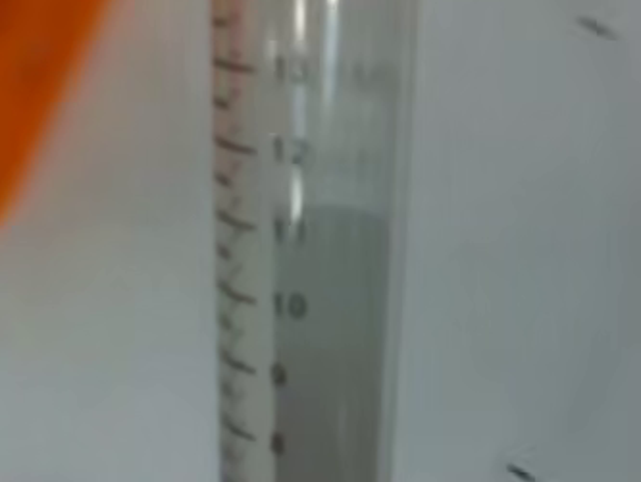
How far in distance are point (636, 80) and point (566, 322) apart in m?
0.07

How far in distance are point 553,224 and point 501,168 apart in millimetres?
21

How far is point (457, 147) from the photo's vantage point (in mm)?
324

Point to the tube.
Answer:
[316,282]

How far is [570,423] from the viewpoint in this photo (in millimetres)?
319

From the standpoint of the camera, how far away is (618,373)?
1.054 feet

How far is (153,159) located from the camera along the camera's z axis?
31.8 cm

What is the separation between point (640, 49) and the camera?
33.0 cm

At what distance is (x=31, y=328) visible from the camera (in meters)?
0.31

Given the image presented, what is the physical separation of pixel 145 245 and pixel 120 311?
1.9cm

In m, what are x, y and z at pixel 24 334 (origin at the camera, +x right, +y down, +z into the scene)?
(-0.081, 0.025, 0.312)

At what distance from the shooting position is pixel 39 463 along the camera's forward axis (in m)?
0.31

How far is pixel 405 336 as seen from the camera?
1.044 feet

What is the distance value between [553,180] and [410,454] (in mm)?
85

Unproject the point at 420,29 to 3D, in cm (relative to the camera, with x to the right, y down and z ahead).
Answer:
(2.7, -5.7, 32.6)
